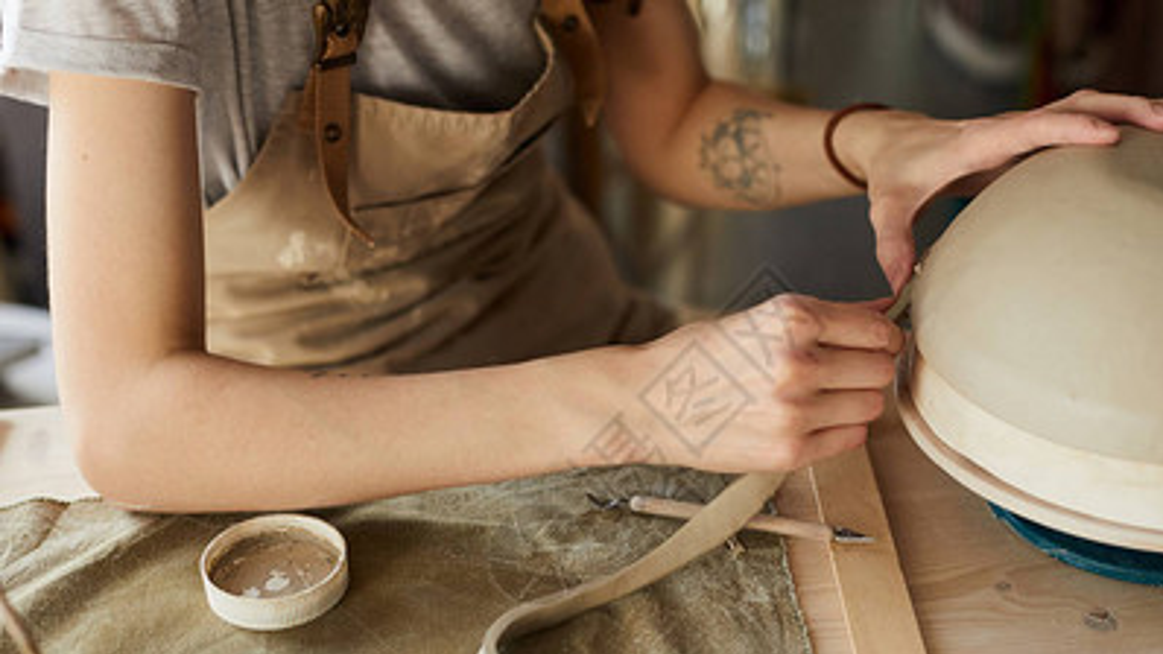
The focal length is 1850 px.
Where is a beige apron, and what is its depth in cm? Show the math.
Pixel: (428, 246)
Edge pixels: (206, 252), (603, 240)
Size in pixels = √((603 - 206)² + (252 - 240)²) = 397 px
Physical size ≈ 24.2 cm
Distance from the camera = focal length · physical size / size in pixels = 1850 · 24.2 / 397 = 112.8 cm
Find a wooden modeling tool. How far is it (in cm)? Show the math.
Pixel: (752, 524)
Edge pixels: (588, 494), (869, 538)
Size in pixels = √((869 - 588)² + (538 - 494)²) = 284 px
Physical size ≈ 14.2 cm
Distance from the camera = focal length · physical size / size in pixels = 1850 · 14.2 / 284 = 92.5 cm
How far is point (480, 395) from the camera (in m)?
0.878
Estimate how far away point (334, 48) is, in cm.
97.9
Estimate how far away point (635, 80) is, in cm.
124.2
